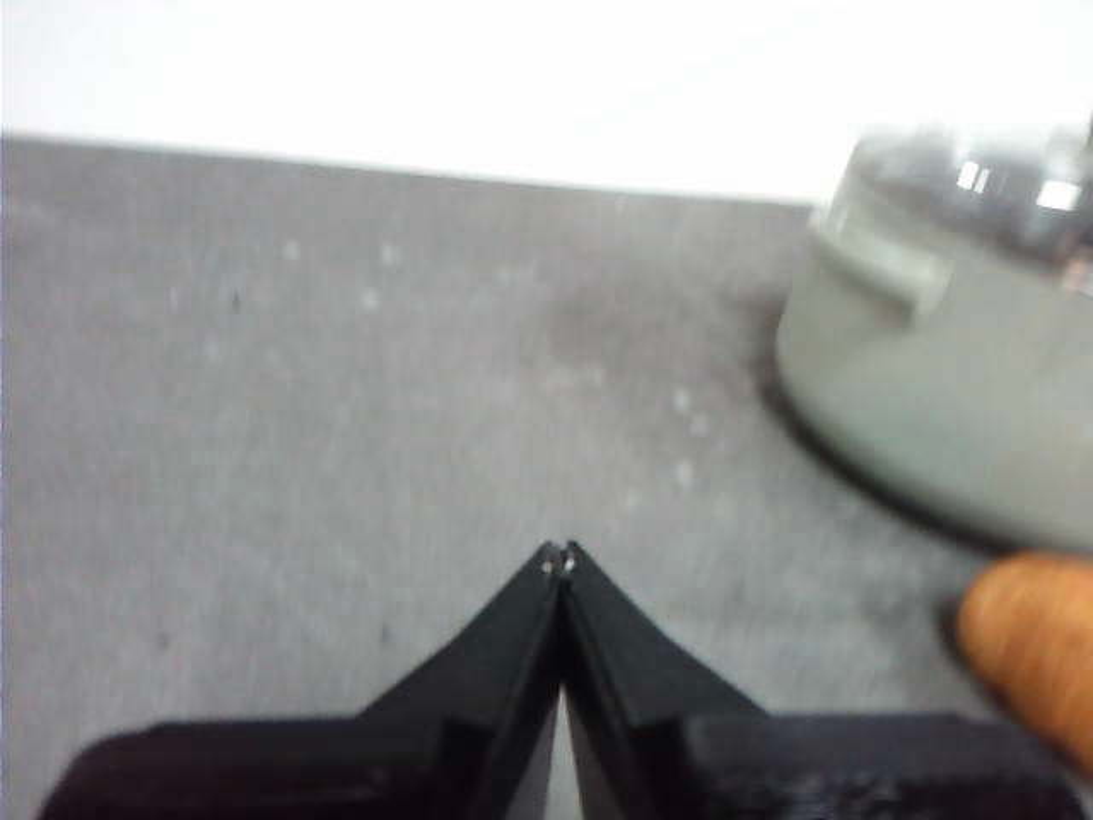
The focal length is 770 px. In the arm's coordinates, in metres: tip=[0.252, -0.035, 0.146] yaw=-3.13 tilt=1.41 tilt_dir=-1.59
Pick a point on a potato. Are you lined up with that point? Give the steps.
Potato: pixel (1037, 650)
Going straight down, the gripper lands: below the image
Error right in the image ≈ 0.190 m
Error up in the image ≈ 0.098 m
Image right, in the arm's axes = (cos(yaw), sin(yaw)) = (cos(-3.13), sin(-3.13)) = (-1.000, -0.012)
Image up, in the arm's axes = (-sin(yaw), cos(yaw)) = (0.012, -1.000)
Move = error right × image right + error up × image up = 0.190 × (-1.000, -0.012) + 0.098 × (0.012, -1.000) = (-0.189, -0.100) m
New position = tip + move = (0.252, -0.035) + (-0.189, -0.100) = (0.063, -0.135) m
Length of the move = √((-0.189)² + (-0.100)²) = 0.214 m
Lined up (within 0.02 m)? 0.214 ≥ 0.02, so no
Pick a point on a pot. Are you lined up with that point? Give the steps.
Pot: pixel (943, 378)
Going straight down, the gripper lands: below the image
Error right in the image ≈ 0.177 m
Error up in the image ≈ 0.200 m
Image right, in the arm's axes = (cos(yaw), sin(yaw)) = (cos(-3.13), sin(-3.13)) = (-1.000, -0.012)
Image up, in the arm's axes = (-sin(yaw), cos(yaw)) = (0.012, -1.000)
Move = error right × image right + error up × image up = 0.177 × (-1.000, -0.012) + 0.200 × (0.012, -1.000) = (-0.175, -0.202) m
New position = tip + move = (0.252, -0.035) + (-0.175, -0.202) = (0.077, -0.237) m
Length of the move = √((-0.175)² + (-0.202)²) = 0.267 m
Lined up (within 0.02 m)? 0.267 ≥ 0.02, so no
